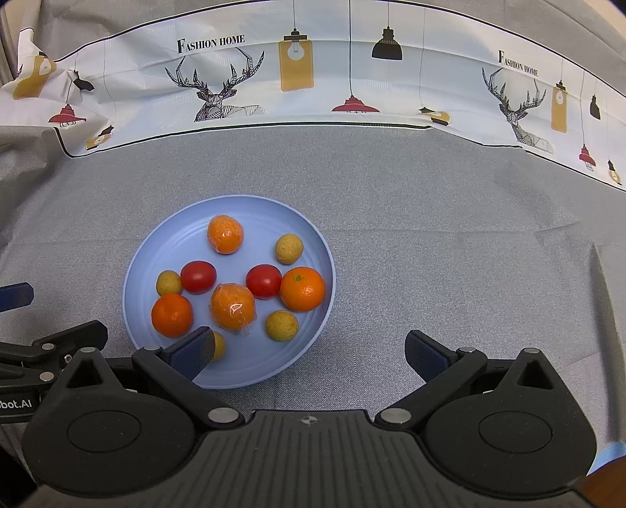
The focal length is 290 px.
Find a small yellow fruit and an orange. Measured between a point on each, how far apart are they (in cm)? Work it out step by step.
Small yellow fruit: pixel (281, 323), depth ~ 23.2 cm
Orange: pixel (303, 288), depth ~ 23.8 cm
Difference across the image ~ 3.3 cm
Depth difference = 23.8 - 23.2 = 0.6 cm
Total distance = sqrt(difference across the image**2 + depth difference**2) = sqrt(3.3**2 + 0.6**2) = 3.4 cm
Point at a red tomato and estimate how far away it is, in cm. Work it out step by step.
Location: (264, 279)
Edges: (245, 278), (280, 284)
Apparent size = sqrt((280 - 245)**2 + (284 - 278)**2) = 36 px
Real size ~ 3.2 cm
Distance = focal length * real size / apparent size = 290 * 3.2 / 36 = 25.8 cm
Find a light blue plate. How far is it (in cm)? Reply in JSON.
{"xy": [253, 358], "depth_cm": 23.1}
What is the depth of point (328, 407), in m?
0.212
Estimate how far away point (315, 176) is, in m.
0.358
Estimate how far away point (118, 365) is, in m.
0.073
